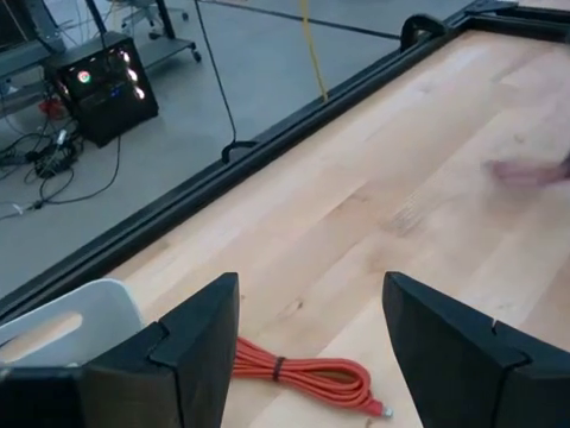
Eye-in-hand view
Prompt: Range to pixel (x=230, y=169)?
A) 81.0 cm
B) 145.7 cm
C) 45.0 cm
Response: C

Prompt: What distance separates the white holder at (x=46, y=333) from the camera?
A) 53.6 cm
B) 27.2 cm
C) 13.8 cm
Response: B

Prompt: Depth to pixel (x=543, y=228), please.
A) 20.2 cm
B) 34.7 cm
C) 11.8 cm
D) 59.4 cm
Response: B

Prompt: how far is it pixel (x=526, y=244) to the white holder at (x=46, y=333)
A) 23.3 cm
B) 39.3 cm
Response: B

